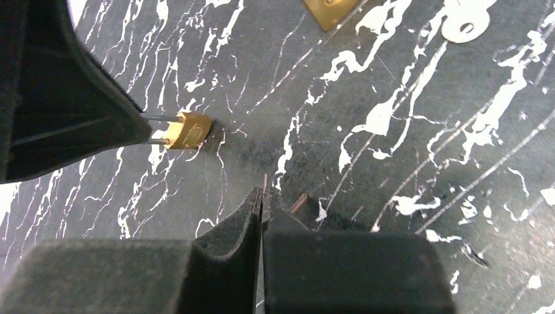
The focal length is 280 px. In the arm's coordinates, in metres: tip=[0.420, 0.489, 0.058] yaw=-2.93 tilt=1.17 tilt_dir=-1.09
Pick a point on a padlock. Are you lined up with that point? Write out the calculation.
Padlock: at (188, 131)
Spot straight below the gripper: (293, 198)
Error right in the picture ≈ -0.072 m
Error up in the picture ≈ 0.050 m
Picture right, in the arm's axes = (cos(yaw), sin(yaw)) = (cos(-2.93), sin(-2.93)) = (-0.978, -0.210)
Picture up, in the arm's axes = (-sin(yaw), cos(yaw)) = (0.210, -0.978)
Move = error right * picture right + error up * picture up = -0.072 * (-0.978, -0.210) + 0.050 * (0.210, -0.978) = (0.081, -0.034) m
New position = tip + move = (0.420, 0.489) + (0.081, -0.034) = (0.501, 0.455) m
Length of the move = sqrt(0.081^2 + (-0.034)^2) = 0.088 m
Lined up (within 0.02 m)? 0.088 >= 0.02, so no
